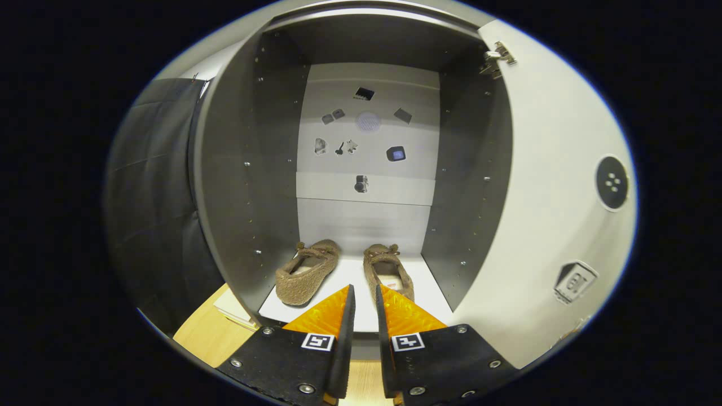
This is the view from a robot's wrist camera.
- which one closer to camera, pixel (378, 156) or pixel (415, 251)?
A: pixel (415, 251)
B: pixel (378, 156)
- B: pixel (378, 156)
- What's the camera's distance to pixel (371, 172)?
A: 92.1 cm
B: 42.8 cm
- B: 42.8 cm
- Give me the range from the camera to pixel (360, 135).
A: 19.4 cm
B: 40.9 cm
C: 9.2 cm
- B: 40.9 cm
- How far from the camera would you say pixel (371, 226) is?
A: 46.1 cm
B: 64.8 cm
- A: 46.1 cm
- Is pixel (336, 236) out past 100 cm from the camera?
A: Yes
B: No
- B: No
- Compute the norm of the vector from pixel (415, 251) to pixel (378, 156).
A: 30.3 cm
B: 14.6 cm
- A: 30.3 cm
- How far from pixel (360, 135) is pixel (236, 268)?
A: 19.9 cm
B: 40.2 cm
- B: 40.2 cm
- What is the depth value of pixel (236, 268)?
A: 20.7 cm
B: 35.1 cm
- A: 20.7 cm
